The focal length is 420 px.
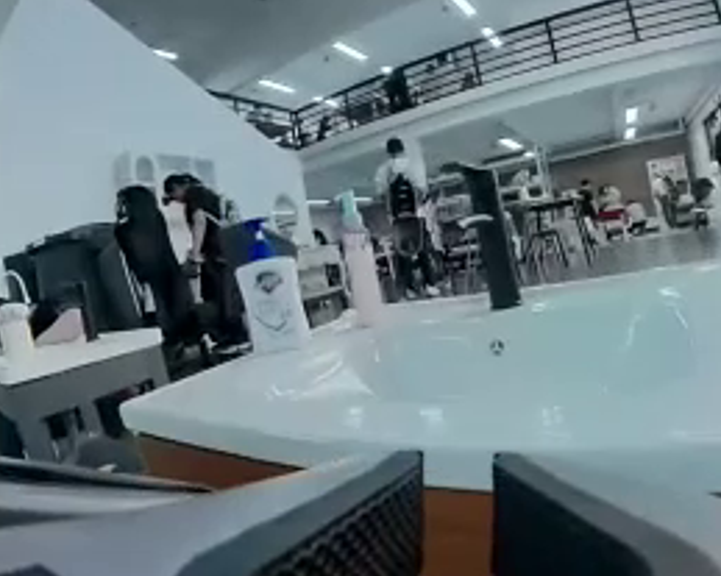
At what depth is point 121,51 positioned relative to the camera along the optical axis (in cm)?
375.0

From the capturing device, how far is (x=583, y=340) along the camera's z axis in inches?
15.30

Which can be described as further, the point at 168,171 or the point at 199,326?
the point at 168,171

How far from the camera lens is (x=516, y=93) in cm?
552.4

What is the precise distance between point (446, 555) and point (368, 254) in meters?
0.427

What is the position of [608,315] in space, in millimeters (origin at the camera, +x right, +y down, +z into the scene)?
(247, 33, 376)

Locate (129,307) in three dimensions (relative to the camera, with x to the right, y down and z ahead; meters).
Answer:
(-1.374, 0.128, 2.471)

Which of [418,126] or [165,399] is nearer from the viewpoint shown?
[165,399]

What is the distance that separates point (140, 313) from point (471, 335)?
2458 millimetres

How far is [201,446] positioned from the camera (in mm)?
341

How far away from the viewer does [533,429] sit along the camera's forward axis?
0.634 feet

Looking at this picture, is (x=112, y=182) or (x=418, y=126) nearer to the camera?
(x=112, y=182)

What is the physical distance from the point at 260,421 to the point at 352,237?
1.127 ft

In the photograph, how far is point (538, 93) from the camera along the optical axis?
5346 mm

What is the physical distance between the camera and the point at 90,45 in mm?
3461

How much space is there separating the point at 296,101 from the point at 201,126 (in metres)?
5.484

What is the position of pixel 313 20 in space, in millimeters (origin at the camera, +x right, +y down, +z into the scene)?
(-1132, -5164, 7462)

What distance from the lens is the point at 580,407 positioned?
20.1cm

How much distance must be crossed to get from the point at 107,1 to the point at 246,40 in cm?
288.6

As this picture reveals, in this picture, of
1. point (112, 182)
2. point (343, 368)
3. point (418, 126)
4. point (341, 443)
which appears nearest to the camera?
point (341, 443)

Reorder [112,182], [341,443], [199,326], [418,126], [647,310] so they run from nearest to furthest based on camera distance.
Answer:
[341,443] → [647,310] → [199,326] → [112,182] → [418,126]

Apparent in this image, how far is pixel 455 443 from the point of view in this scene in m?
0.202

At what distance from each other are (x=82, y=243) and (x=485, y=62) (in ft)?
20.090
